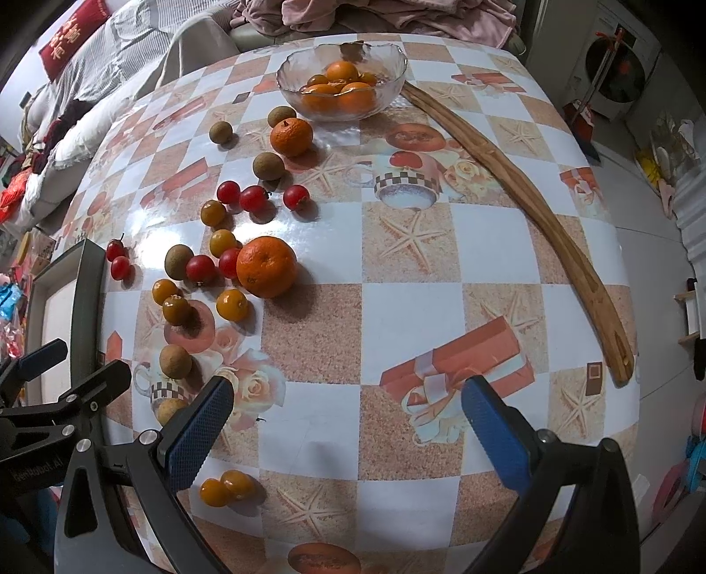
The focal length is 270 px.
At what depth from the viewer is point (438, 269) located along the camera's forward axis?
173 mm

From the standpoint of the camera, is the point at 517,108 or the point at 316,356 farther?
the point at 517,108

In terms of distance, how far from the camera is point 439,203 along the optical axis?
18.6 cm

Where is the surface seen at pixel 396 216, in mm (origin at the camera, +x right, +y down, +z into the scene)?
(36, -62, 186)

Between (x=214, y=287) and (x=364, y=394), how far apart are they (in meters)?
0.132

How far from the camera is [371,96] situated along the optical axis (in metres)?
0.175

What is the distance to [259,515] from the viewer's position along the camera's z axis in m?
0.142

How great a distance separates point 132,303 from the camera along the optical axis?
0.641ft

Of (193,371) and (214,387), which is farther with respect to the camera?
(193,371)

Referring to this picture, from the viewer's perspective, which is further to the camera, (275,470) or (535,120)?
(535,120)

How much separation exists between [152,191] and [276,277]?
21.9 centimetres

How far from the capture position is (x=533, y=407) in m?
0.142

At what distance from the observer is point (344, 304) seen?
0.571 feet

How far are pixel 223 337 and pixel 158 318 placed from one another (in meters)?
0.073

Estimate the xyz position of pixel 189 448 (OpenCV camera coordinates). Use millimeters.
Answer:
(-52, 49, 70)

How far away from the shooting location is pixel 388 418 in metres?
0.153

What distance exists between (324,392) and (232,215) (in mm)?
156

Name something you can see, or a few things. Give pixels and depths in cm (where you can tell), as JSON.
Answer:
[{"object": "long wooden stick", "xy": [521, 189], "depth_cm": 16.9}, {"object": "glass bowl", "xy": [388, 61]}]
